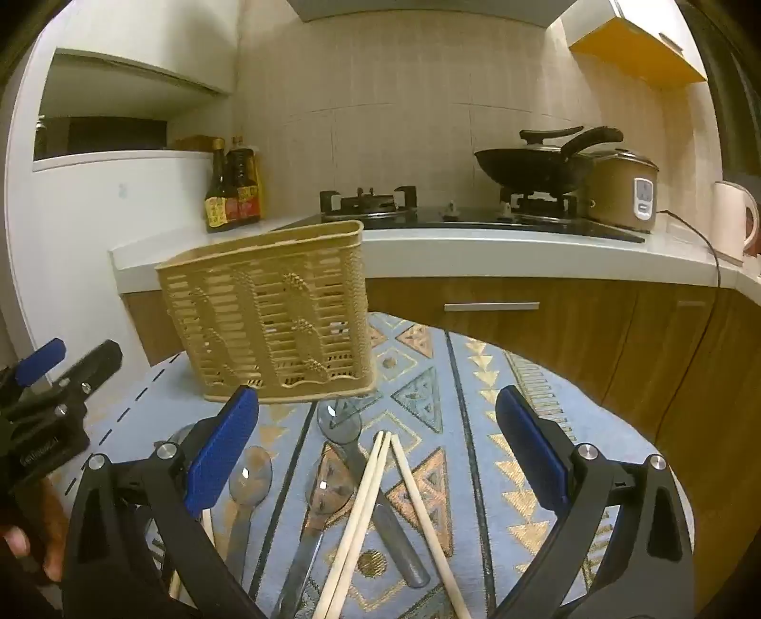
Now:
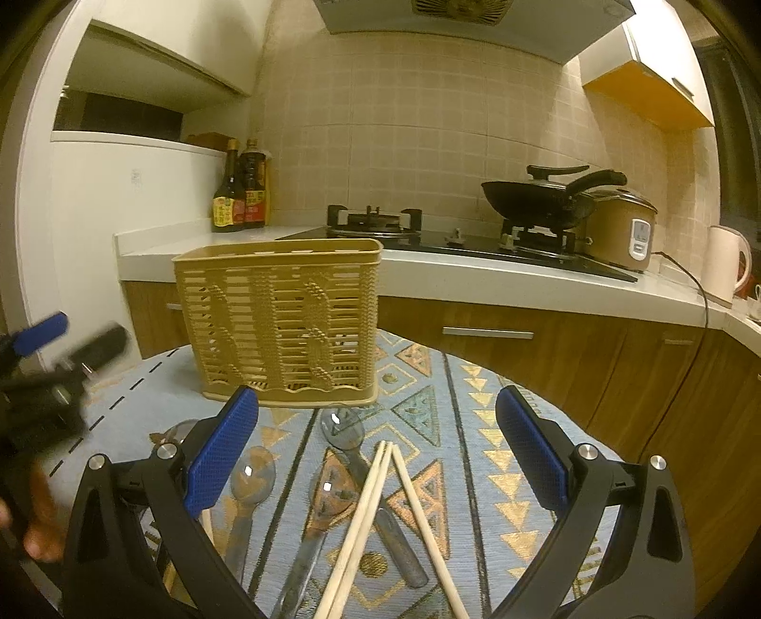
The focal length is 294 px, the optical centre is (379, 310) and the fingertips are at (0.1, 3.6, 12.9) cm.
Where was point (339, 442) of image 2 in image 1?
[336, 435]
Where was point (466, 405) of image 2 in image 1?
[471, 386]
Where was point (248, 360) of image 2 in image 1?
[242, 358]
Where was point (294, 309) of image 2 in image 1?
[280, 302]
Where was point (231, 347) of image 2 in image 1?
[222, 348]
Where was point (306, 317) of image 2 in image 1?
[290, 309]
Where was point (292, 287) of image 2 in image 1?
[274, 280]
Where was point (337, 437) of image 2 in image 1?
[335, 430]
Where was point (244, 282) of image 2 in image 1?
[227, 281]
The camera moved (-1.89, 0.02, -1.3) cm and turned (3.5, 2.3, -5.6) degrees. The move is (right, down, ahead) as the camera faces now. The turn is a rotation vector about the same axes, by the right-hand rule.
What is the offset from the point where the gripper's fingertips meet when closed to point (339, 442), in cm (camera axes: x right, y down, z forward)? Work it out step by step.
Same point in image 1: (336, 435)
Lens distortion: small
Corrected for the turn = (336, 435) rotated by (-3.5, -2.3, 5.6) degrees = (309, 452)
Parallax in x = 309 - 339 = -30 px
Pixels from centre = 309 - 379 = -70 px
Depth = (focal length * move right - pixels from centre * move ahead) / parallax = (294 * (-1.89) - (-70) * (-1.3)) / (-30) = (-555.66 - 91) / (-30) = -646.66 / (-30) = 21.6 cm
Right of the camera ~ -3.2 cm
Down from the camera ~ 10.6 cm
Offset = (right, down, depth) - fingertips = (-3.2, 10.6, 21.6) - (0.1, 3.6, 12.9) = (-3.3, 7.0, 8.7) cm
Would the fingertips close on that exact spot? no
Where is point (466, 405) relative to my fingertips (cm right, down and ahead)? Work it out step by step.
Same point in image 1: (471, 386)
Lens distortion: too large to triangulate
Estimated depth ~ 26.6 cm
Right of the camera ~ 8.5 cm
Down from the camera ~ 9.3 cm
Offset = (right, down, depth) - fingertips = (8.5, 9.3, 26.6) - (0.1, 3.6, 12.9) = (8.4, 5.7, 13.7) cm
Would the fingertips close on that exact spot? no
